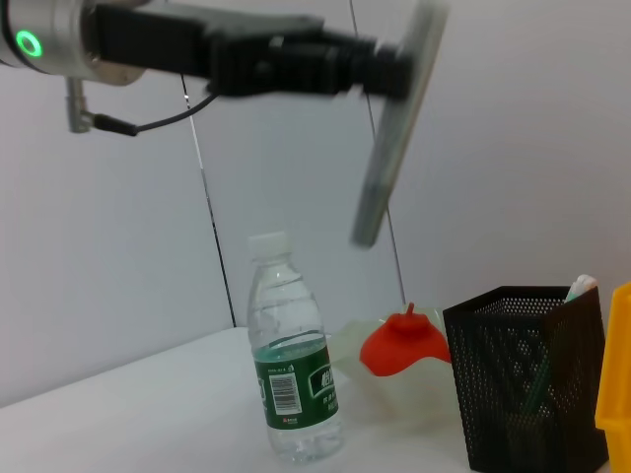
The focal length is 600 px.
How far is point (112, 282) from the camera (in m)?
0.901
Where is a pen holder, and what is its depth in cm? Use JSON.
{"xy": [526, 350], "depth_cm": 35.1}
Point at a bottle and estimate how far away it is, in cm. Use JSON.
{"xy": [288, 339], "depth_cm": 45.6}
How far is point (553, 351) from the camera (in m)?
0.345
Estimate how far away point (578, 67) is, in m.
0.517
